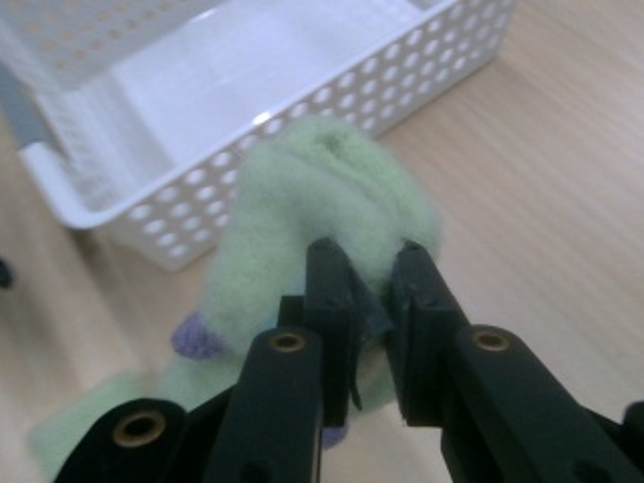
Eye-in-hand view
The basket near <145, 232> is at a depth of 21.6 cm.
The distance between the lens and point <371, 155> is 11.4 cm.
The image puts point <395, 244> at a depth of 9.5 cm.
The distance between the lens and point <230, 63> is 33.3 cm.
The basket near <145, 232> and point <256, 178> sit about 13.6 cm from each other.
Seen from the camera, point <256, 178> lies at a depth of 10.1 cm.
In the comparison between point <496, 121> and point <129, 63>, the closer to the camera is point <496, 121>.
